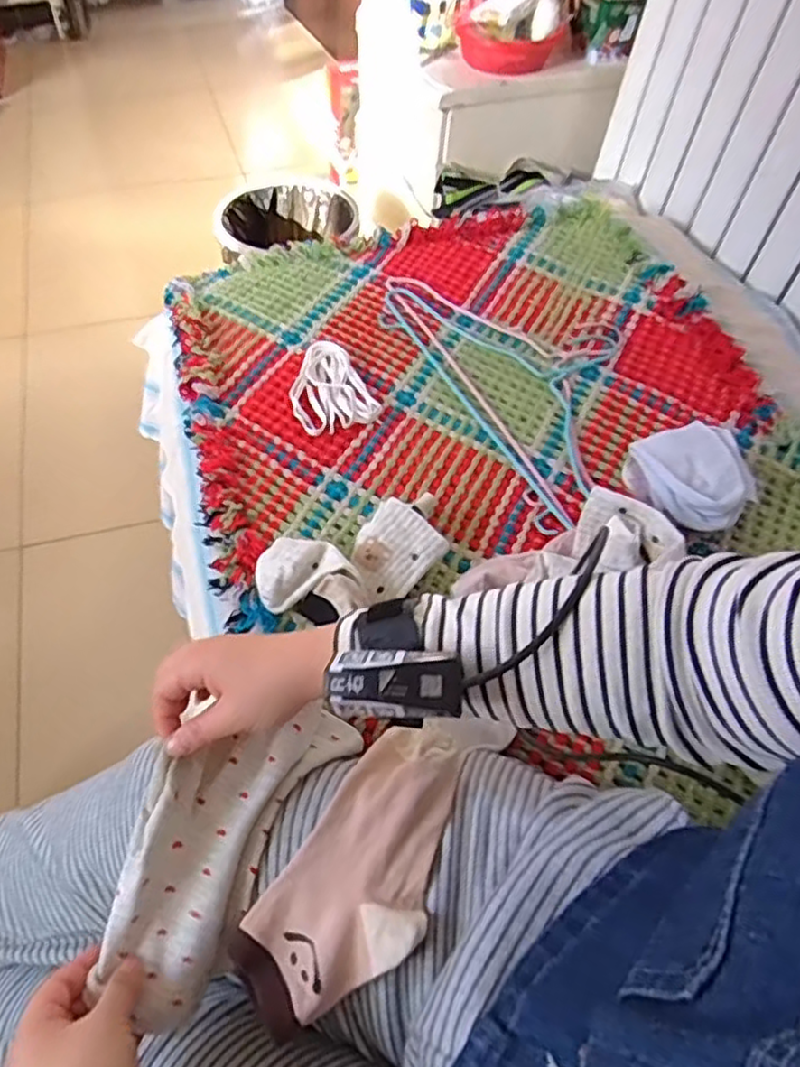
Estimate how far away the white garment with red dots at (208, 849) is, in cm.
45.0
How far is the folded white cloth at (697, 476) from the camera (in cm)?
66.2
